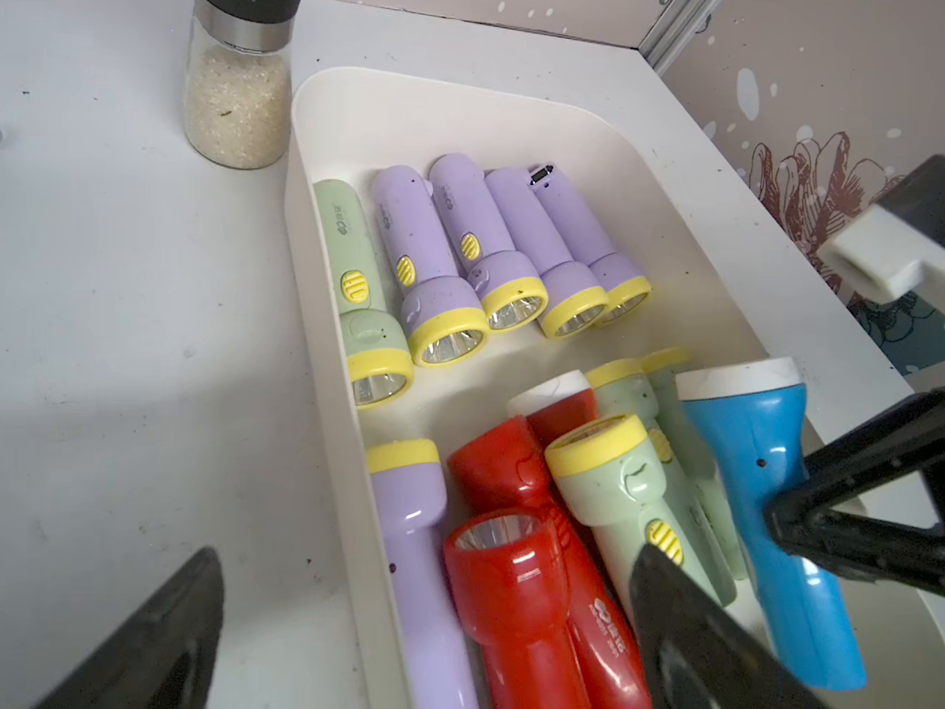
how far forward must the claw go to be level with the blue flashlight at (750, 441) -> 8.2 centimeters
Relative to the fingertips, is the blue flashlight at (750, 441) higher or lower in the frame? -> higher
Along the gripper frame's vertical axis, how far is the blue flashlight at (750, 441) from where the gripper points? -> 4.5 centimeters down
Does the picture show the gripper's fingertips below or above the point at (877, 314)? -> below
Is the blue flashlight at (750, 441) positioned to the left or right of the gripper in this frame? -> right
